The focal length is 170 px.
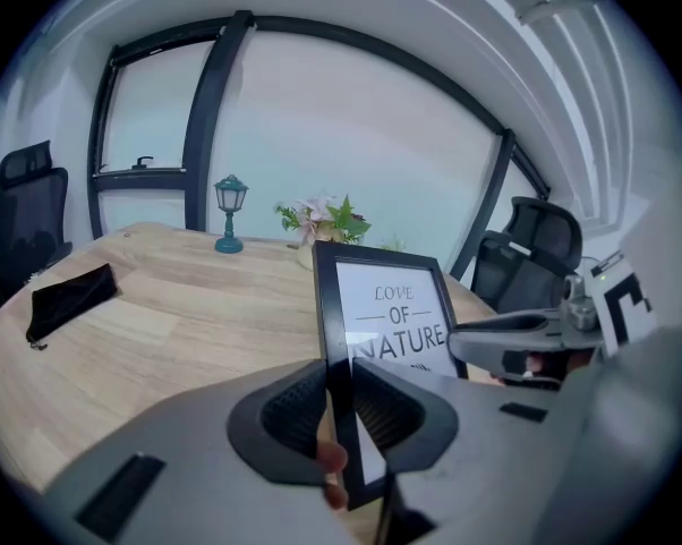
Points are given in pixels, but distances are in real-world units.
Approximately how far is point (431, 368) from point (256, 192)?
0.91 metres

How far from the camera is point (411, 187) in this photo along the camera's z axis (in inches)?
33.54

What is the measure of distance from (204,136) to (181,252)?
0.60 metres

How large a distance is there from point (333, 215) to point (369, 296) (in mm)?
240

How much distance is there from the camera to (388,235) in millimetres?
964

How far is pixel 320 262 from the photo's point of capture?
128 millimetres

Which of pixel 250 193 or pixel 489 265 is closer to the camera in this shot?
pixel 489 265

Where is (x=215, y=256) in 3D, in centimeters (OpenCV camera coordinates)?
(-29.9, -3.8, 35.0)

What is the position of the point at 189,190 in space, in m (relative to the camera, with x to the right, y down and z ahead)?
(-0.685, -0.374, 0.574)

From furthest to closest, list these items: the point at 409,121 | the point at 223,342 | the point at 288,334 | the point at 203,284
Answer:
1. the point at 409,121
2. the point at 203,284
3. the point at 288,334
4. the point at 223,342

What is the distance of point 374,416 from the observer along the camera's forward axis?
3.16 inches

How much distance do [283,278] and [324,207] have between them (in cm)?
17.1

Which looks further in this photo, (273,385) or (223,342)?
(223,342)

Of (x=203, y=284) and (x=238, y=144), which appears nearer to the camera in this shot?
(x=203, y=284)

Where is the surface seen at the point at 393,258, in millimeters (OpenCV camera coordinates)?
(49, -13, 154)

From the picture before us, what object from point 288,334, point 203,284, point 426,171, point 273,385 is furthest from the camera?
point 426,171

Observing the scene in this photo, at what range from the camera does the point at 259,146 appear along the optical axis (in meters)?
0.63

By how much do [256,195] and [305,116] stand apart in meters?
0.44

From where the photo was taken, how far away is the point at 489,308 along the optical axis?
1.723 feet

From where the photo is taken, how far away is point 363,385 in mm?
94

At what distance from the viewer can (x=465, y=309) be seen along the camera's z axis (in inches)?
17.94

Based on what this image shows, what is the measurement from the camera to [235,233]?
79.9 centimetres

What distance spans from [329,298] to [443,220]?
114.3cm
